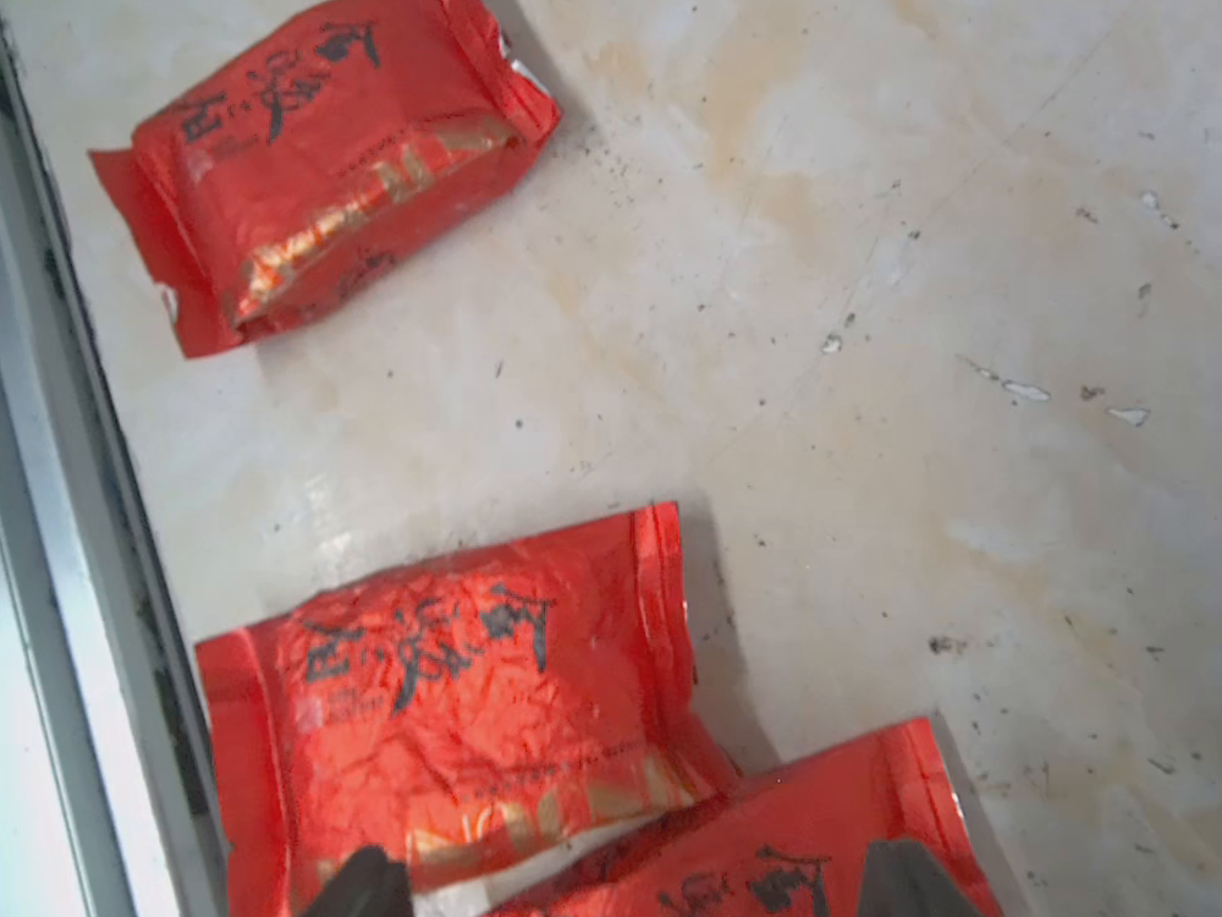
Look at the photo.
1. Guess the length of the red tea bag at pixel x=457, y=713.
9.4 cm.
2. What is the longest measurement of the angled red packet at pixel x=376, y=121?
9.1 cm.
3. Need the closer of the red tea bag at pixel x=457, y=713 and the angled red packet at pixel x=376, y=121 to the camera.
The red tea bag.
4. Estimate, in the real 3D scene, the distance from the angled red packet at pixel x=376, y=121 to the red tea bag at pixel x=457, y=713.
11.5 cm.
